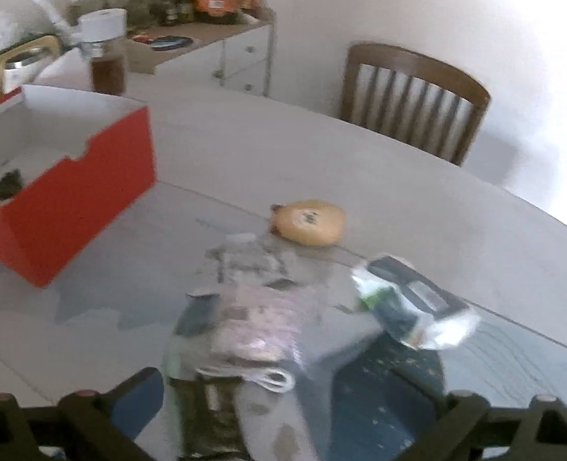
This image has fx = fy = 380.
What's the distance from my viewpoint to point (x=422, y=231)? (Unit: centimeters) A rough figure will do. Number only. 46
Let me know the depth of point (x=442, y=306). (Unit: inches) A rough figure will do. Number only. 11
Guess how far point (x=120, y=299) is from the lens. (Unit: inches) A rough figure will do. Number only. 13
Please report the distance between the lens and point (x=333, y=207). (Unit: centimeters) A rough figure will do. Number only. 39
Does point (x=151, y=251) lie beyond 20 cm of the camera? Yes.
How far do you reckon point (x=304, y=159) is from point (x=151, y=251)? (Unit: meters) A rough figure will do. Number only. 0.26
